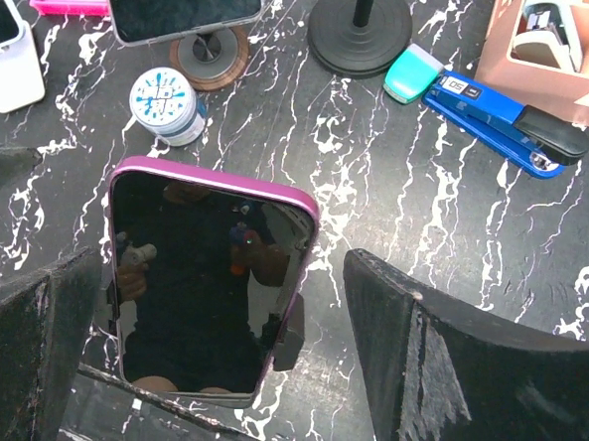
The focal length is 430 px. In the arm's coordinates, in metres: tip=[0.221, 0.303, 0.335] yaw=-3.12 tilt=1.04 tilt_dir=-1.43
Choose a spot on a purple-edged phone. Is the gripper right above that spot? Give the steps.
Purple-edged phone: at (215, 229)
Where the gripper would land: (221, 258)
Gap right in the image ~ 0.000 m
Gap up in the image ~ 0.009 m
Image right, in the arm's axes = (cos(yaw), sin(yaw)) = (cos(-3.12), sin(-3.12)) = (-1.000, -0.022)
Image up, in the arm's axes = (-sin(yaw), cos(yaw)) = (0.022, -1.000)
Move = gap right * image right + gap up * image up = 0.000 * (-1.000, -0.022) + 0.009 * (0.022, -1.000) = (0.000, -0.009) m
New position = tip + move = (0.221, 0.303) + (0.000, -0.009) = (0.221, 0.294) m
Distance to move = sqrt(0.000**2 + (-0.009)**2) = 0.009 m
Lined up (within 0.02 m)? 0.009 < 0.02, so yes
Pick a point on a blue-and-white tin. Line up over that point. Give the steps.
Blue-and-white tin: at (167, 108)
Where the gripper would land: (221, 258)
Gap right in the image ~ -0.111 m
Gap up in the image ~ 0.157 m
Image right, in the arm's axes = (cos(yaw), sin(yaw)) = (cos(-3.12), sin(-3.12)) = (-1.000, -0.022)
Image up, in the arm's axes = (-sin(yaw), cos(yaw)) = (0.022, -1.000)
Move = gap right * image right + gap up * image up = -0.111 * (-1.000, -0.022) + 0.157 * (0.022, -1.000) = (0.114, -0.155) m
New position = tip + move = (0.221, 0.303) + (0.114, -0.155) = (0.335, 0.148) m
Distance to move = sqrt(0.114**2 + (-0.155)**2) = 0.192 m
Already lined up (within 0.02 m)? 0.192 >= 0.02, so no
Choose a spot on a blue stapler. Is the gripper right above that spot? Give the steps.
Blue stapler: at (524, 132)
Where the gripper would land: (221, 258)
Gap right in the image ~ 0.224 m
Gap up in the image ~ 0.122 m
Image right, in the arm's axes = (cos(yaw), sin(yaw)) = (cos(-3.12), sin(-3.12)) = (-1.000, -0.022)
Image up, in the arm's axes = (-sin(yaw), cos(yaw)) = (0.022, -1.000)
Move = gap right * image right + gap up * image up = 0.224 * (-1.000, -0.022) + 0.122 * (0.022, -1.000) = (-0.221, -0.127) m
New position = tip + move = (0.221, 0.303) + (-0.221, -0.127) = (0.000, 0.176) m
Distance to move = sqrt((-0.221)**2 + (-0.127)**2) = 0.255 m
Lined up (within 0.02 m)? 0.255 >= 0.02, so no
